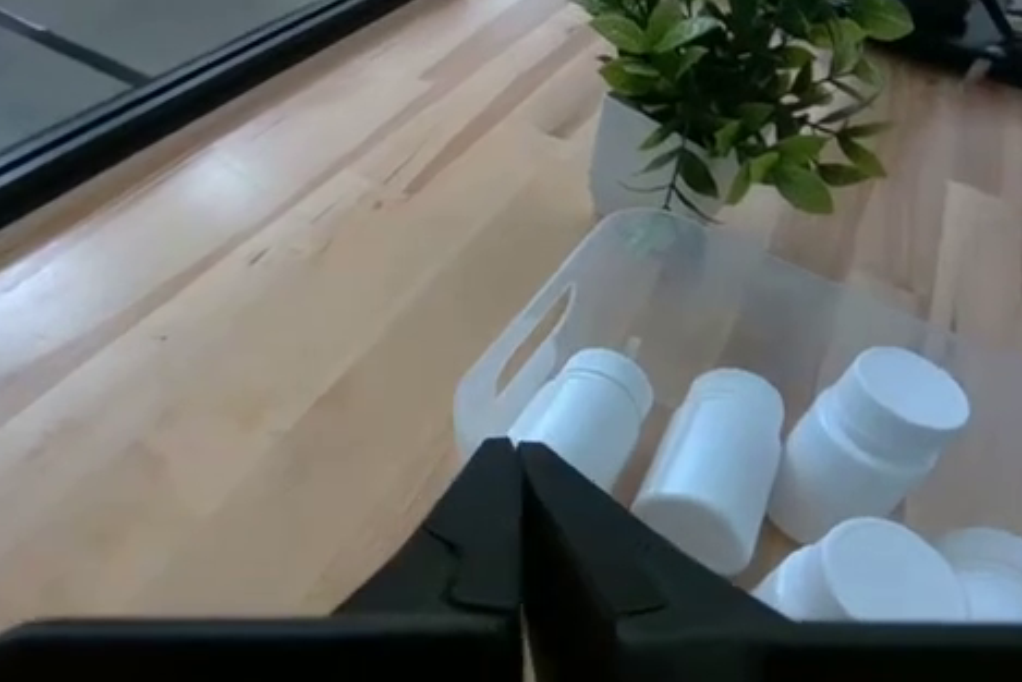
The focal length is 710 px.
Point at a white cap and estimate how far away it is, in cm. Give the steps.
Location: (901, 412)
Endpoints: (853, 365), (942, 445)
Size in pixels = sqrt((942 - 853)^2 + (445 - 365)^2) = 120 px
Actual size: about 3.6 cm
Depth = focal length * actual size / size in pixels = 710 * 3.6 / 120 = 21.3 cm
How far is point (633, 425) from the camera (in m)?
0.26
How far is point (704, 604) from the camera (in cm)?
6.0
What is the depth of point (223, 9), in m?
2.46
